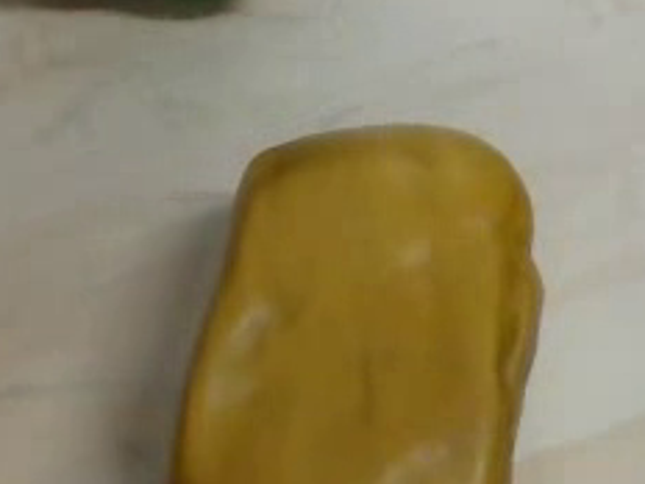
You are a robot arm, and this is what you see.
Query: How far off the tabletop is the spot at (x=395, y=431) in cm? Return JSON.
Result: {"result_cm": 4.5}
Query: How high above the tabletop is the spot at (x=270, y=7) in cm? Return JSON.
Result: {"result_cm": 0.0}
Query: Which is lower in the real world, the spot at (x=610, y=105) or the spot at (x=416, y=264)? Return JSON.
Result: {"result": "spot at (x=610, y=105)"}
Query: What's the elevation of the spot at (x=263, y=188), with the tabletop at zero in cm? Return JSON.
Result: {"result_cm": 3.9}
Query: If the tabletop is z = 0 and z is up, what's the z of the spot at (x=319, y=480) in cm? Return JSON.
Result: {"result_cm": 4.5}
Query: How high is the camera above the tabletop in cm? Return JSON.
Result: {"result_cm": 27.7}
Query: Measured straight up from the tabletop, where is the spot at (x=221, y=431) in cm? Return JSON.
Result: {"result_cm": 4.4}
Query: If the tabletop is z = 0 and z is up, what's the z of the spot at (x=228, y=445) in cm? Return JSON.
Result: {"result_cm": 4.4}
